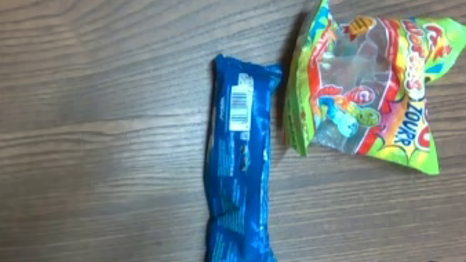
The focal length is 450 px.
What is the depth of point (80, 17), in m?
0.39
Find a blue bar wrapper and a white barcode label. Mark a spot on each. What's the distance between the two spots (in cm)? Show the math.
Blue bar wrapper: at (240, 258), depth: about 36.7 cm
White barcode label: at (240, 91), depth: about 37.0 cm
Difference in the image plane: about 13.7 cm
Depth difference = 37.0 - 36.7 = 0.3 cm
Total distance = sqrt(difference in the image plane^2 + depth difference^2) = sqrt(13.7^2 + 0.3^2) = 13.7 cm
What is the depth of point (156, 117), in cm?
39.1
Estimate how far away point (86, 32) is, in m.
0.39
